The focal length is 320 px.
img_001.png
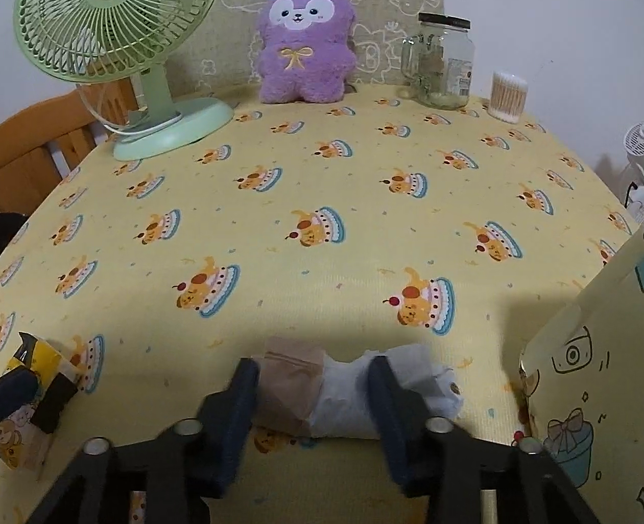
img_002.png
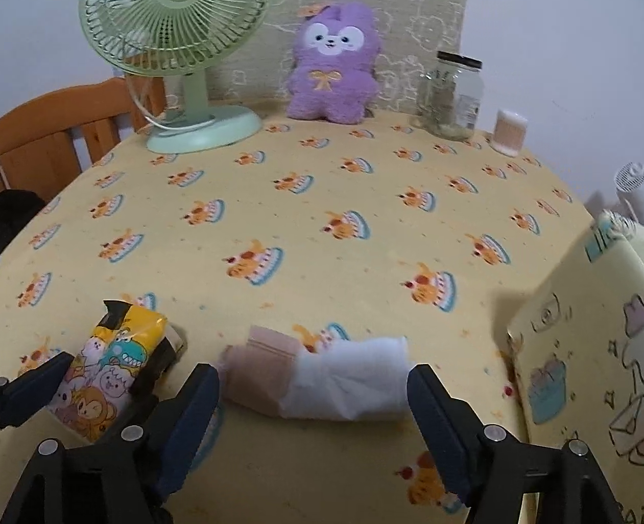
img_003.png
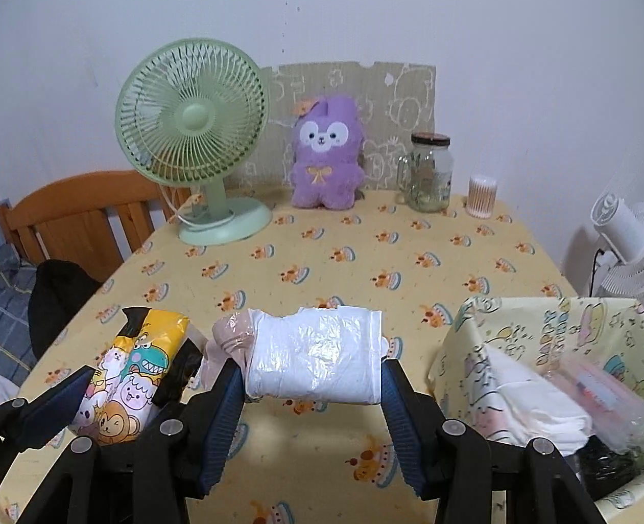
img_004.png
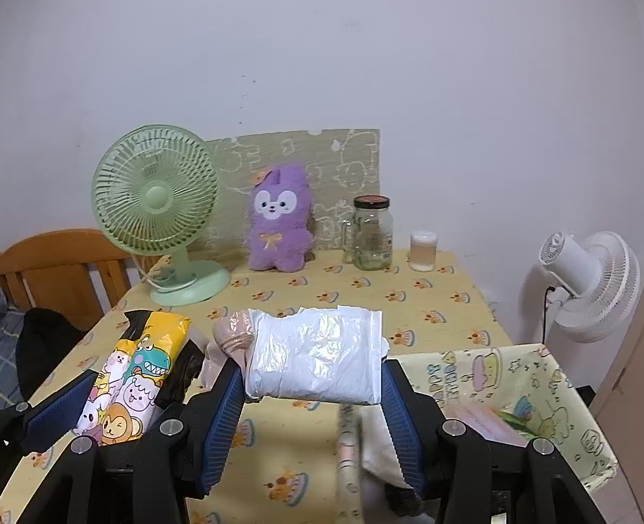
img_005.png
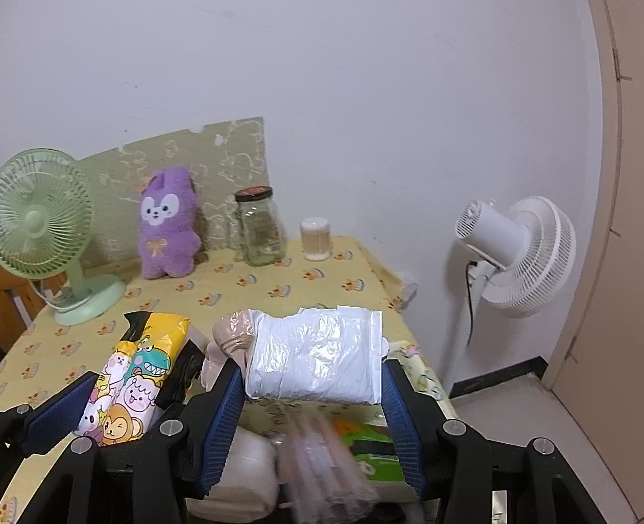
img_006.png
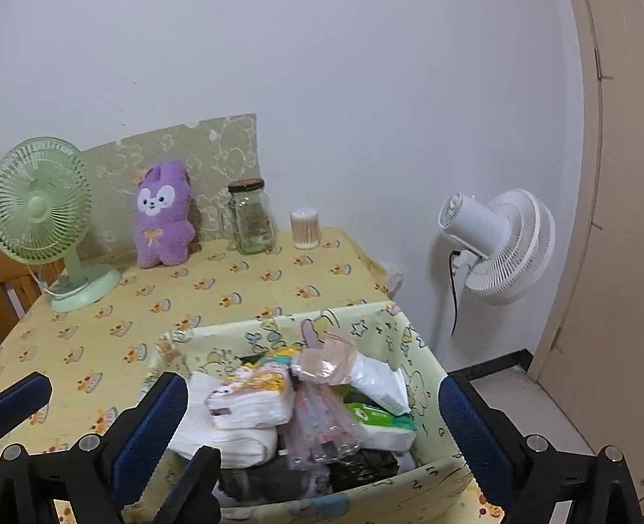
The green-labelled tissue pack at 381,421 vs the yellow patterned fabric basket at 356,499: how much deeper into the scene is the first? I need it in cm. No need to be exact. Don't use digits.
Eight centimetres.
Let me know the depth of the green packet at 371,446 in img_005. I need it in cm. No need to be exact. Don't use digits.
Nineteen centimetres.
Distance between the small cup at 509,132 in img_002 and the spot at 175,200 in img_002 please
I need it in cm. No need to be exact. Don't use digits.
Forty-nine centimetres.
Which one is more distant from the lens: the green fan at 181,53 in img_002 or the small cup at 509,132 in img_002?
The small cup.
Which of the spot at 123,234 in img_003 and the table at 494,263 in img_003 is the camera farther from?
The spot at 123,234 in img_003.
